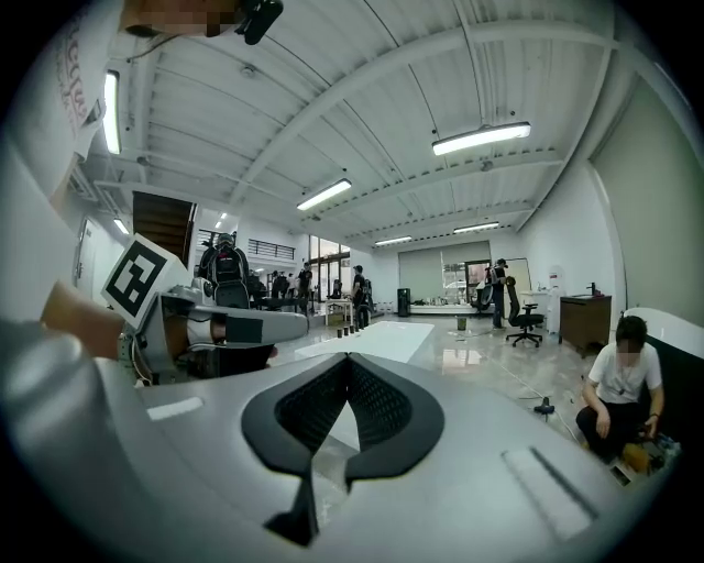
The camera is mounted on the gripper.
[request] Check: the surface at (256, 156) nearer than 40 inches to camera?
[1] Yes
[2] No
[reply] [2] No
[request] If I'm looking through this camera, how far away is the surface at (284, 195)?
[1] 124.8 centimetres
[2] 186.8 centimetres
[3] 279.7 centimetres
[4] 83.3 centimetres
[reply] [3] 279.7 centimetres
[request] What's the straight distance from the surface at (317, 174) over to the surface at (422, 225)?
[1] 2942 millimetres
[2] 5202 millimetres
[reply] [1] 2942 millimetres
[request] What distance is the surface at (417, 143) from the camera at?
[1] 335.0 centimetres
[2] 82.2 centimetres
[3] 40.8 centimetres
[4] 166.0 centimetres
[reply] [4] 166.0 centimetres
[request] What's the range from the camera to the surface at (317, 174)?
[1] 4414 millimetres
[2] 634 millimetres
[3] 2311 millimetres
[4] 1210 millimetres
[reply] [3] 2311 millimetres
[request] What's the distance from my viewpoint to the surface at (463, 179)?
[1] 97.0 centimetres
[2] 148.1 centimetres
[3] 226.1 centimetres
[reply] [3] 226.1 centimetres
